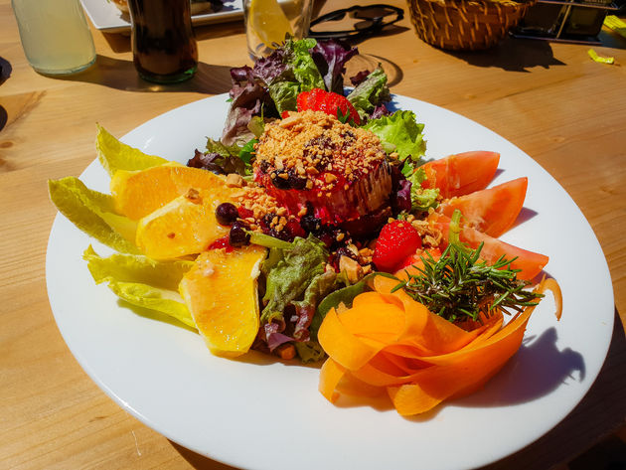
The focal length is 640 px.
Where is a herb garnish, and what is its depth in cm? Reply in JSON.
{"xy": [468, 284], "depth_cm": 26.5}
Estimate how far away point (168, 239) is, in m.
0.309
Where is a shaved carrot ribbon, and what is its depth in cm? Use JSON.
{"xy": [413, 350], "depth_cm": 26.3}
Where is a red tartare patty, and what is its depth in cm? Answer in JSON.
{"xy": [323, 167], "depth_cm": 33.6}
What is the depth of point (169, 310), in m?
0.287
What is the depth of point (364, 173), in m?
0.339
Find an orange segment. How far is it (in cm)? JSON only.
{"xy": [157, 187], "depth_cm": 33.0}
